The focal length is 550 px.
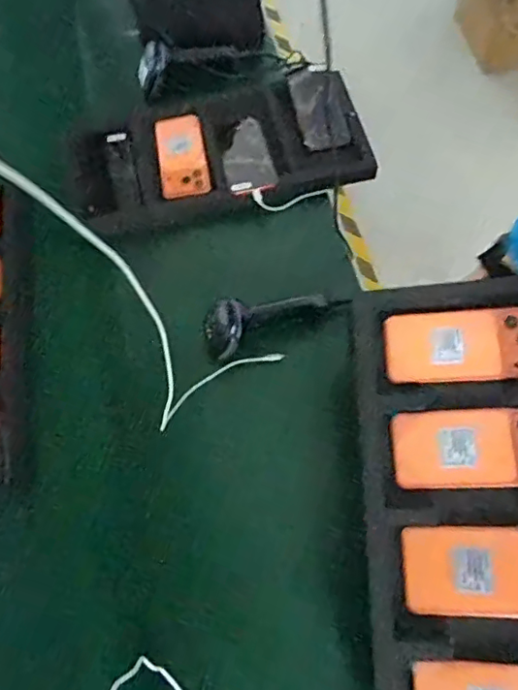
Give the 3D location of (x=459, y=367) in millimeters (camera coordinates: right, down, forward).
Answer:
(210, 24, 579)

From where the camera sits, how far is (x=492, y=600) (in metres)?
0.502

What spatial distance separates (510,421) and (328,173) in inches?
19.52

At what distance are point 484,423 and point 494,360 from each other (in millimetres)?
65

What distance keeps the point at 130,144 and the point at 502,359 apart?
2.215 ft

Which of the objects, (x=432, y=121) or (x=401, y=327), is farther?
(x=432, y=121)

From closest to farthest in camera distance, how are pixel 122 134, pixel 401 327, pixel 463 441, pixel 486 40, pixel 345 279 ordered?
pixel 463 441 < pixel 401 327 < pixel 345 279 < pixel 122 134 < pixel 486 40

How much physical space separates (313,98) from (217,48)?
0.199 metres

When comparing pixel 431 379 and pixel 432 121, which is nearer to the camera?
pixel 431 379

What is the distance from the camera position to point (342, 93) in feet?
3.040

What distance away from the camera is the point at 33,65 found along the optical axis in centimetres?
87.7

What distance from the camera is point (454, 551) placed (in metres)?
0.525

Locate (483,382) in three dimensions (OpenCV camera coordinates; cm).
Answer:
(23.1, 3.8, 57.0)

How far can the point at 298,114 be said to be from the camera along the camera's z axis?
36.58 inches

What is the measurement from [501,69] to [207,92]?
1.425m

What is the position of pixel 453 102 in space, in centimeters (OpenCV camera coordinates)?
(79.8, -99.7, 226.8)

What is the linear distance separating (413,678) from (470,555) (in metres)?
0.120

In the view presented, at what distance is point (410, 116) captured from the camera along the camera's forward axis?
7.798ft

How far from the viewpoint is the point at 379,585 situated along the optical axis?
524mm

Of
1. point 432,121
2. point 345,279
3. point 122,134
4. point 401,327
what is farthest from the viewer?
point 432,121

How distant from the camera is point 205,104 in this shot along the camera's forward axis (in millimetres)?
936

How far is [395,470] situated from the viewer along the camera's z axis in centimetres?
56.1

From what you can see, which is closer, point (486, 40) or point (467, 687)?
point (467, 687)
